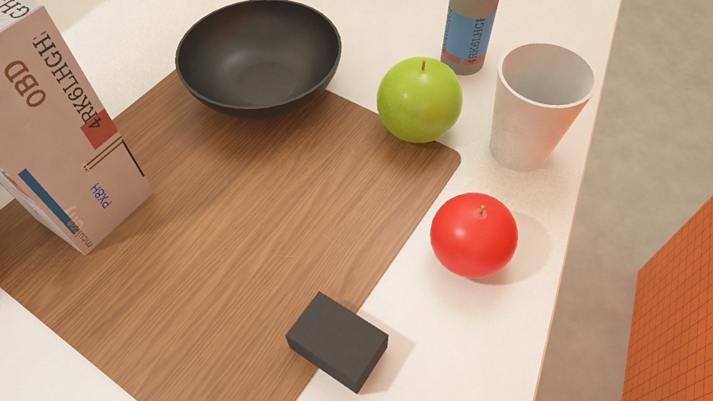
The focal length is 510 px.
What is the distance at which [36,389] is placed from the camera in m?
0.388

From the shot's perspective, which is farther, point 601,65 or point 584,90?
point 601,65

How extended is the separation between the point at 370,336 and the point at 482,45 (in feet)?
1.106

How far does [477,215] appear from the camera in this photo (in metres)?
0.393

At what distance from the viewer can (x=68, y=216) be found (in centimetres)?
41.2

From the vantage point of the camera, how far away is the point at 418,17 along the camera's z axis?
2.073 feet

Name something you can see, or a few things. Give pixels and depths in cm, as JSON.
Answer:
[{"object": "cup", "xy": [543, 83], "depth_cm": 47.9}, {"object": "bowl", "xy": [259, 58], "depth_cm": 58.4}, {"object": "box", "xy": [337, 341], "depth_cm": 37.3}]

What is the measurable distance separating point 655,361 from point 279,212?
749mm

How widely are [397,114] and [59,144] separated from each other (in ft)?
0.899

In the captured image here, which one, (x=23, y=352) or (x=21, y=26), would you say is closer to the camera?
(x=21, y=26)

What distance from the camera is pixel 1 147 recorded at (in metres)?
0.338

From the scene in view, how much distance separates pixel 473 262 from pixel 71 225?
325 millimetres

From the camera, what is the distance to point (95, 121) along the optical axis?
1.286 feet

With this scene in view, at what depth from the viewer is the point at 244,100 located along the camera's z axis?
0.548 m

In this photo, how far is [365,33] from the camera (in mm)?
617

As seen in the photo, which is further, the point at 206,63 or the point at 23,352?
the point at 206,63

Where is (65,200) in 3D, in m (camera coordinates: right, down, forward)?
(-0.229, 0.000, 0.403)

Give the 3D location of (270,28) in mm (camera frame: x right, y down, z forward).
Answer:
(-99, -197, 586)
